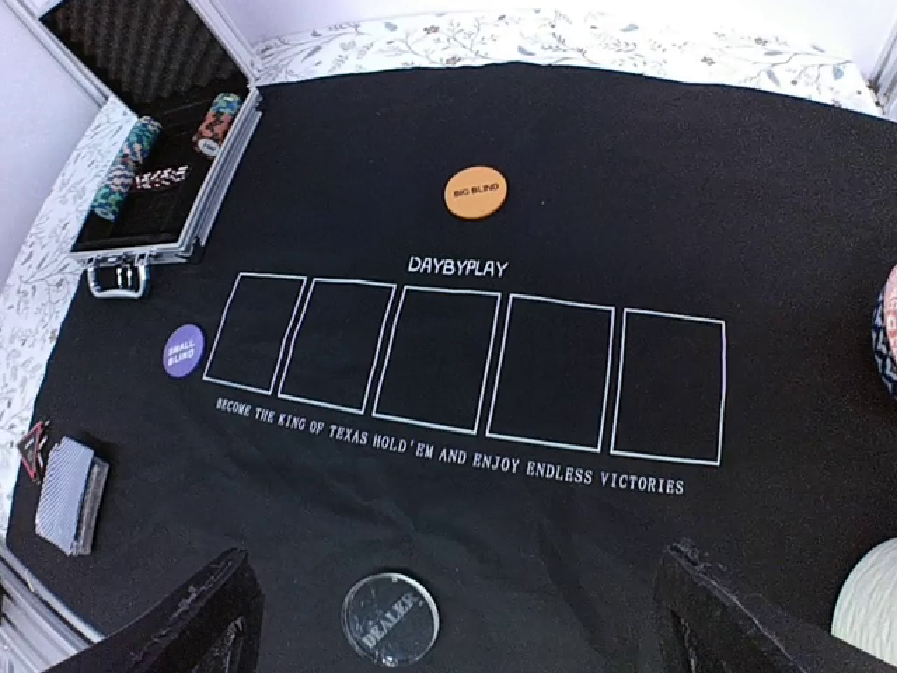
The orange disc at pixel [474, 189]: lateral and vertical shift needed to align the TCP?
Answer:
18 mm to the right, 36 mm up.
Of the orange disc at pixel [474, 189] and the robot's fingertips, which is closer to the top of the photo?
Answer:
The orange disc at pixel [474, 189].
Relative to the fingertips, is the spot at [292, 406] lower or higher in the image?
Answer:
Higher.
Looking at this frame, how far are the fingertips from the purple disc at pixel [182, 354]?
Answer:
352 mm.
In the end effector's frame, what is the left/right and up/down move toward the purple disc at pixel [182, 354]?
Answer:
226 mm to the left, 81 mm down.
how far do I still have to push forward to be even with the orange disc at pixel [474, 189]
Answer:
307 mm.
